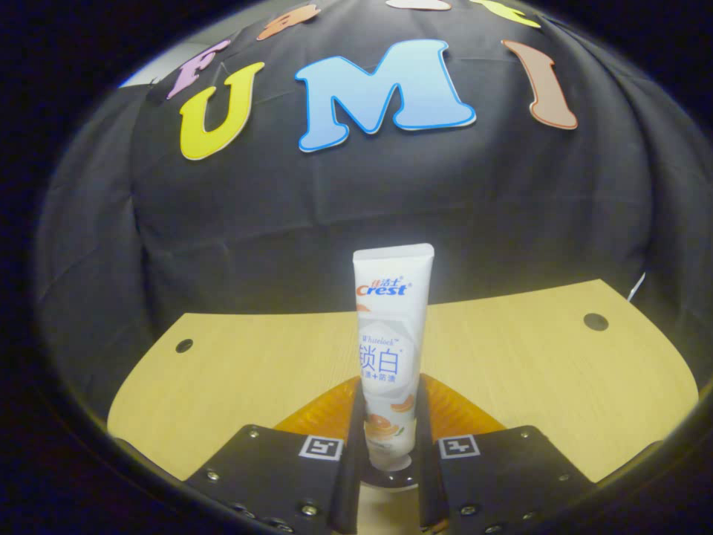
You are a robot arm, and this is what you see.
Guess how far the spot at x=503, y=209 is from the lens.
383 millimeters
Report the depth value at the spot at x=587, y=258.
380 millimeters
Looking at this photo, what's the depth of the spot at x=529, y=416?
168 millimeters
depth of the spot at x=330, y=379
303 millimeters
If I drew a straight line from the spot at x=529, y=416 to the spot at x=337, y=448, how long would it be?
262 millimeters
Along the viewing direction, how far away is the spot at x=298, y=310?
539 millimeters
